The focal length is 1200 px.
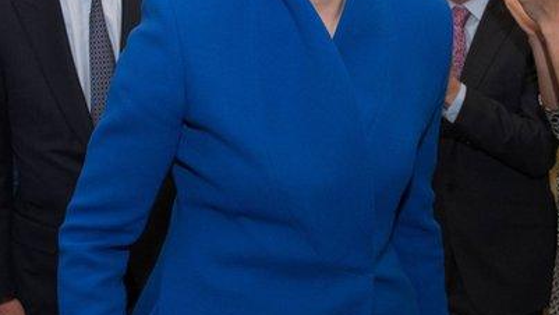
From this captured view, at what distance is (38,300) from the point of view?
260 centimetres

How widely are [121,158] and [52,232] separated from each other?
1.07 meters

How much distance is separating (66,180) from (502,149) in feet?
3.17

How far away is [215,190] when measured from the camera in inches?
63.0

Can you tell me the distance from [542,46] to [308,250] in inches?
47.1

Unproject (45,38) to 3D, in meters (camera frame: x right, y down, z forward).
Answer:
(-0.52, -0.26, 2.61)

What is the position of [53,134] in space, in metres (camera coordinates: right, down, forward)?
(-0.49, -0.05, 2.57)

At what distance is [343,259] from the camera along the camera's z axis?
1599 millimetres

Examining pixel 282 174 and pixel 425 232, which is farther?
pixel 425 232

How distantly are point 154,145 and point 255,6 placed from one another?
0.77ft

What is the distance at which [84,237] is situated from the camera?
62.9 inches

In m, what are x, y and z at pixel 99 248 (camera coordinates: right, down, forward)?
(-0.24, 0.12, 1.60)

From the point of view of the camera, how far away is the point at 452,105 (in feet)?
8.68

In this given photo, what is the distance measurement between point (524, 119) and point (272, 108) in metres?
1.32

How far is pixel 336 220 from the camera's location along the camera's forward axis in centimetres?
159

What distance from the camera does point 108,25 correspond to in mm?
2705

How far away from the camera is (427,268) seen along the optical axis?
1.85m

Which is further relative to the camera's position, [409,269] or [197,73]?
[409,269]

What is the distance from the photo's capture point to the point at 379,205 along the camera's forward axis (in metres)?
1.64

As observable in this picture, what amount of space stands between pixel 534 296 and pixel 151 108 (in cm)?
157
